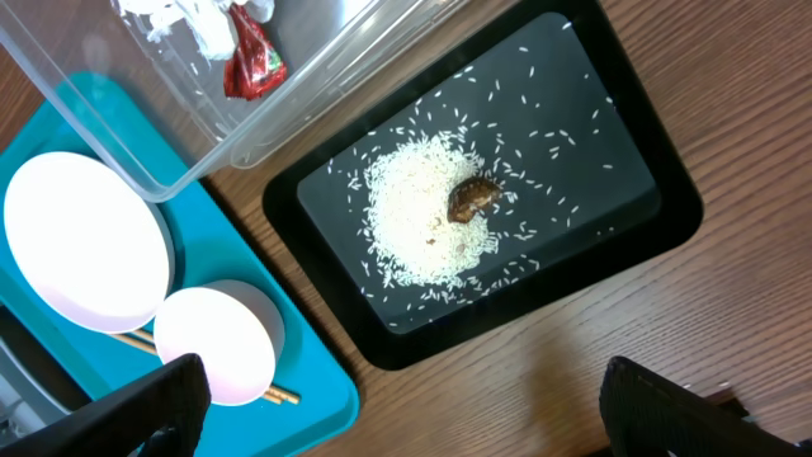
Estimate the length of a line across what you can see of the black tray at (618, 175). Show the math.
Actual span ≈ 19.6 cm
Edge pixels: (416, 78), (536, 308)
Apparent span = √((536 - 416)² + (308 - 78)²) = 259 px
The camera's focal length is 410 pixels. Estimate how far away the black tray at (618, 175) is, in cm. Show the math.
Depth = focal length × actual span / apparent span = 410 × 19.6 / 259 = 31.0 cm
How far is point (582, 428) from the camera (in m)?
0.368
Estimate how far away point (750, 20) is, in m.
0.256
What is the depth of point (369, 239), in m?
0.354
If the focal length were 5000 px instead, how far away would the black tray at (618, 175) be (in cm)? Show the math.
Depth = focal length × actual span / apparent span = 5000 × 19.6 / 259 = 378.4 cm
